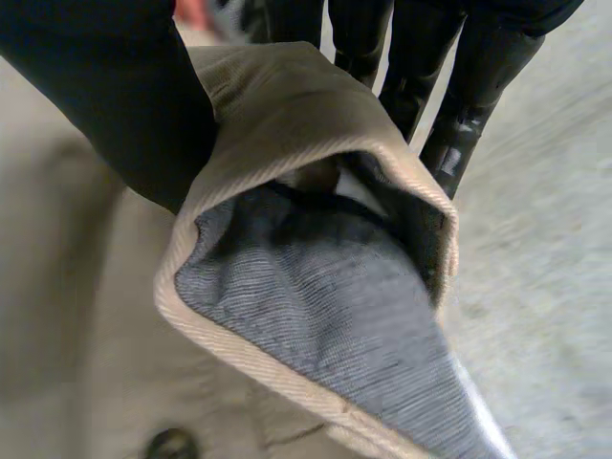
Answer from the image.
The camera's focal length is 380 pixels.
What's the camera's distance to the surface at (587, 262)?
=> 22.7 in
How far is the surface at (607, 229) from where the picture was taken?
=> 22.4 in
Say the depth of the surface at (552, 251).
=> 23.6 in
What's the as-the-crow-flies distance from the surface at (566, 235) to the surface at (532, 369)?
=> 8.8 in
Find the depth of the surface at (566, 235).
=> 23.3 in
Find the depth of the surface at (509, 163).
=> 24.8 in
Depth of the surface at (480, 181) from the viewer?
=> 25.6 in
